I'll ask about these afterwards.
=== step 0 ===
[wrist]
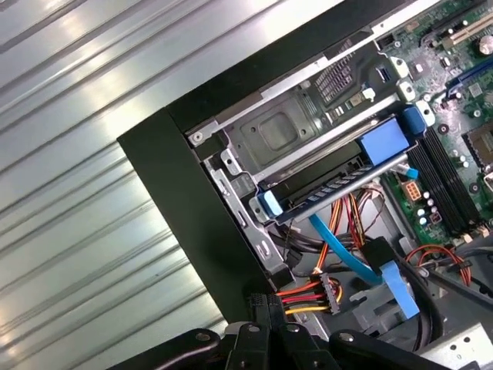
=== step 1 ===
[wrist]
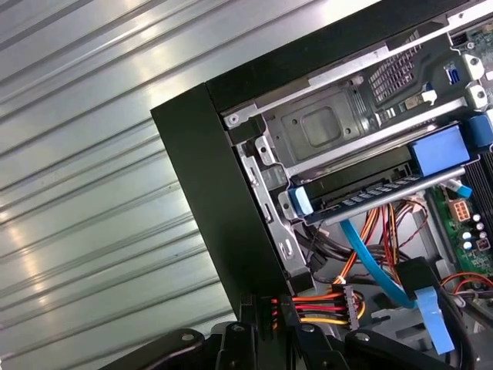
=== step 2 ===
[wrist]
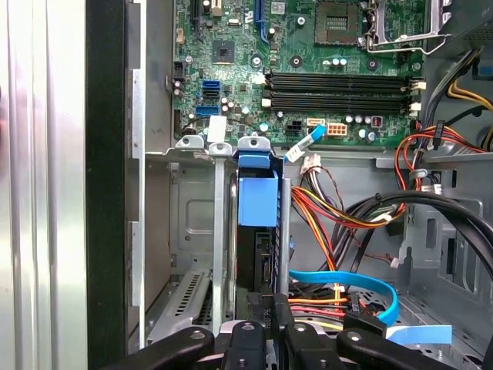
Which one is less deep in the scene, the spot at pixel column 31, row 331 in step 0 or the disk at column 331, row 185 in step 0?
disk at column 331, row 185 in step 0
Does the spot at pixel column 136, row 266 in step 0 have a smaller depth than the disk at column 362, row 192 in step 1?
no
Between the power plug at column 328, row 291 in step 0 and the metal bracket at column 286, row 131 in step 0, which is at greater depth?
metal bracket
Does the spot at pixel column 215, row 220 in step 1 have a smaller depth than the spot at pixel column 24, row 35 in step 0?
yes
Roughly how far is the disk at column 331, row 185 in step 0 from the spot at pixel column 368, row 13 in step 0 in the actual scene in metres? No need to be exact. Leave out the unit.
0.10
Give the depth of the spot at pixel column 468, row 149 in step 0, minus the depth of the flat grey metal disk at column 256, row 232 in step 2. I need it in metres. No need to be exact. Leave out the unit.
0.16
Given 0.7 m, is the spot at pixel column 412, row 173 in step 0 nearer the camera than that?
yes
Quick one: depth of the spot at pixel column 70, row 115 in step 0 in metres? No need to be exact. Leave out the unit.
0.35
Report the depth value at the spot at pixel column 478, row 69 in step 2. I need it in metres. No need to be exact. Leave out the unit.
0.31
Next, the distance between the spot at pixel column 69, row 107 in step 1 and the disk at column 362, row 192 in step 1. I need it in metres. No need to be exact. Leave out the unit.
0.35
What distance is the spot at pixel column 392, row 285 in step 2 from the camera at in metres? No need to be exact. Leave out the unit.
0.33
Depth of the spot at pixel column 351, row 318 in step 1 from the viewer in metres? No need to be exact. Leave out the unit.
0.16
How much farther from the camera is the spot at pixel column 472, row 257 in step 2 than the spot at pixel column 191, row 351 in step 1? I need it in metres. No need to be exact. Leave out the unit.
0.20
